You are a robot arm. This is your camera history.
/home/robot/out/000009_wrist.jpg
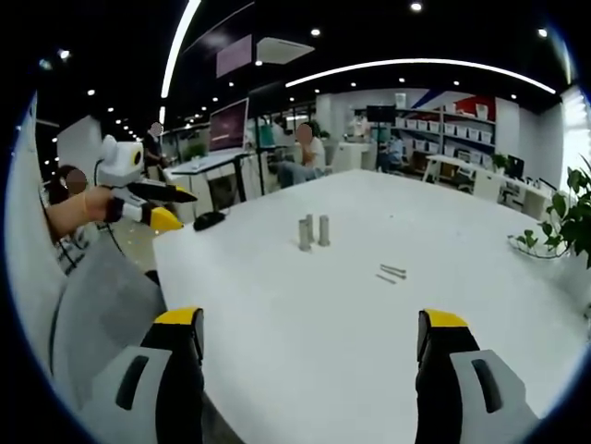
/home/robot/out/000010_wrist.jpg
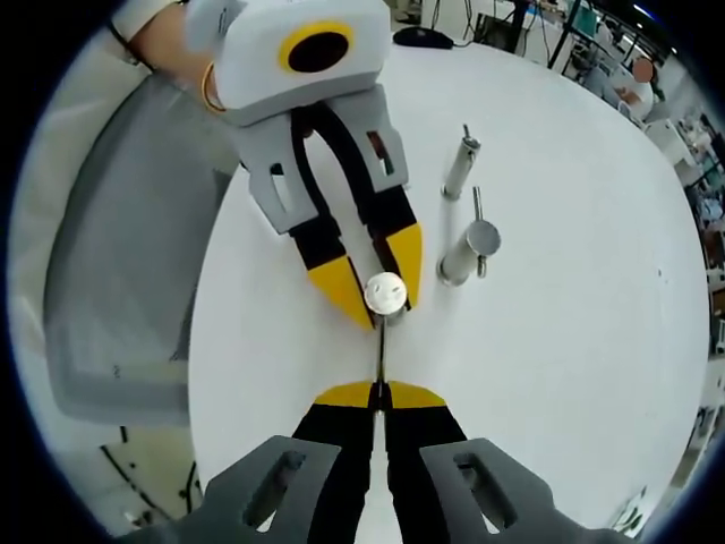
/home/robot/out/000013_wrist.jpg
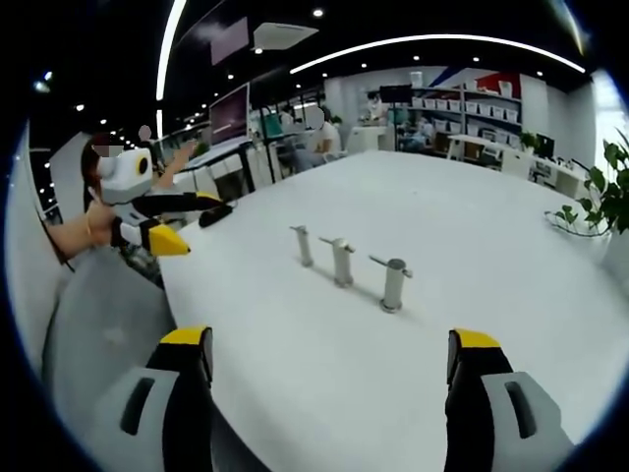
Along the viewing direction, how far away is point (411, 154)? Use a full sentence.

The camera's distance to point (411, 154) comes out to 1.0 m.

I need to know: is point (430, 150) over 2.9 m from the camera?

yep

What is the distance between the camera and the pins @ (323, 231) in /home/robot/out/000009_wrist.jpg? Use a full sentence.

The pins @ (323, 231) in /home/robot/out/000009_wrist.jpg sits 0.4 m from the camera.

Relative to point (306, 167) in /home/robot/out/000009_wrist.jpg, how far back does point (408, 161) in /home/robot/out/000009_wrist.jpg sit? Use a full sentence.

The depth gap between point (306, 167) in /home/robot/out/000009_wrist.jpg and the farther point (408, 161) in /home/robot/out/000009_wrist.jpg is 2.1 m.

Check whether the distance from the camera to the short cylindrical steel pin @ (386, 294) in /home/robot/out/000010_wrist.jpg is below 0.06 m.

nope

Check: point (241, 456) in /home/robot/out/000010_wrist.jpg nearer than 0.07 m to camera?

nope

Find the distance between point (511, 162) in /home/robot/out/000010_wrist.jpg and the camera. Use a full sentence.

Point (511, 162) in /home/robot/out/000010_wrist.jpg has a depth from the camera of 0.2 m.

